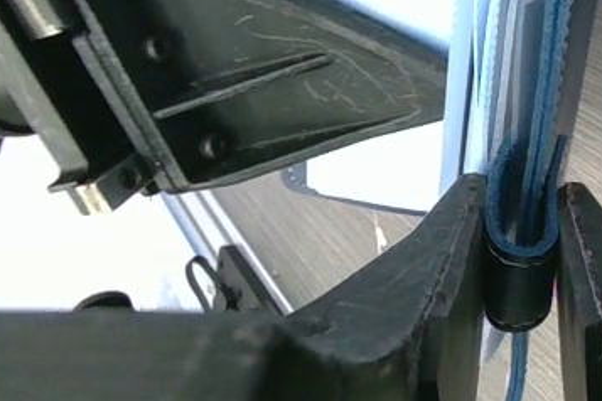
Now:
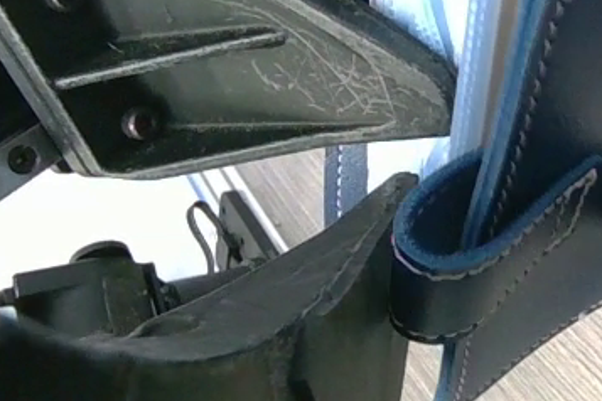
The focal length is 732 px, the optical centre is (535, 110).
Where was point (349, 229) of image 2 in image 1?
on the gripper
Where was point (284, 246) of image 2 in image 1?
[281, 297]
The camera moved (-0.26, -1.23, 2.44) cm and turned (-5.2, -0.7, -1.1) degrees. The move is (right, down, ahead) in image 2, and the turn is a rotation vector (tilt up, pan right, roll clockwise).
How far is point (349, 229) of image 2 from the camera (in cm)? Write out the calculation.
Match in image 1: it moves with the camera, so can't triangulate
Depth by eye ≈ 10.9 cm
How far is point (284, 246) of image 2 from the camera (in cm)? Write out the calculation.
Match in image 1: (281, 297)
Lens distortion: small
Corrected for the turn = (281, 297) rotated by (5.2, 0.7, 1.1) degrees = (293, 222)
Shift in y = 222 - 246 = -24 px
Pixels from centre = 222 - 110 = 112 px
Depth = (focal length · move down - pixels from centre · move ahead) / shift = (732 · (-1.23) - 112 · 2.44) / (-24) = (-900.36 - 273.28) / (-24) = -1173.64 / (-24) = 48.9 cm
